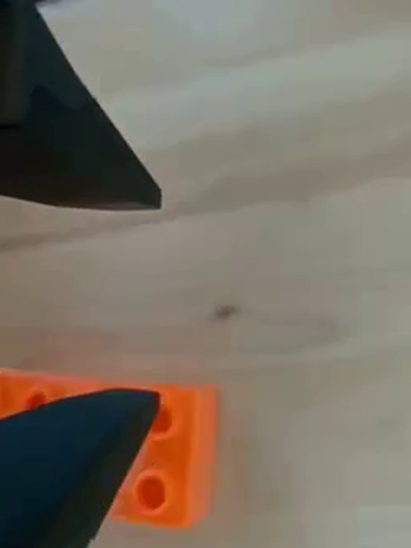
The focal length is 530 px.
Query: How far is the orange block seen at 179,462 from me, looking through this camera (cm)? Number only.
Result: 12.8
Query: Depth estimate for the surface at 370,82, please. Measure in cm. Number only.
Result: 15.2
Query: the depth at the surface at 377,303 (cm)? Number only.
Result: 13.9
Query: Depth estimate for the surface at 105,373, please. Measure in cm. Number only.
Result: 15.5
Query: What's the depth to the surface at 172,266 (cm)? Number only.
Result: 15.6
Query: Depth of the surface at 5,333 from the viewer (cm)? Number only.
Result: 16.5
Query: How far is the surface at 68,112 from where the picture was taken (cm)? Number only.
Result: 6.6
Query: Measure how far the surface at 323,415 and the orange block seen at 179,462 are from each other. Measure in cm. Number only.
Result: 3.9
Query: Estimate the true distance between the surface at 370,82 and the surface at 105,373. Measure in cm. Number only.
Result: 11.5
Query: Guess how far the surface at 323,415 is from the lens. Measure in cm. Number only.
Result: 13.7
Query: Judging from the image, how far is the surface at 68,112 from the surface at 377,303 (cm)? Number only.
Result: 10.1
